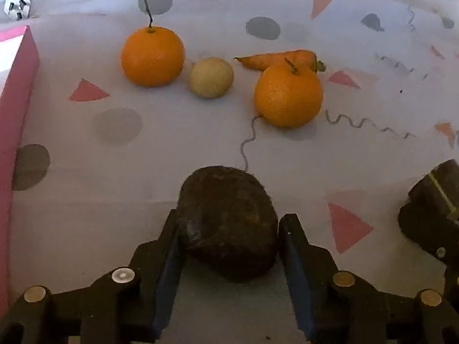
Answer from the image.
Q: I need the width of the small pale round fruit at (211,77).
1: 5.7 centimetres 2: 2.8 centimetres
A: 2: 2.8 centimetres
Q: Find the distance between the small pale round fruit at (211,77) and the pink-rimmed tray at (6,113).
1: 25.4 centimetres 2: 11.6 centimetres 3: 5.3 centimetres
A: 2: 11.6 centimetres
Q: Which is more close to camera, the dark brown round fruit at (229,221) or the small pale round fruit at (211,77)?
1: the small pale round fruit 2: the dark brown round fruit
A: 2: the dark brown round fruit
Q: Checking: how far is the pink-rimmed tray from my camera right now?
1: 7.5 centimetres 2: 11.8 centimetres 3: 29.6 centimetres 4: 18.7 centimetres
A: 2: 11.8 centimetres
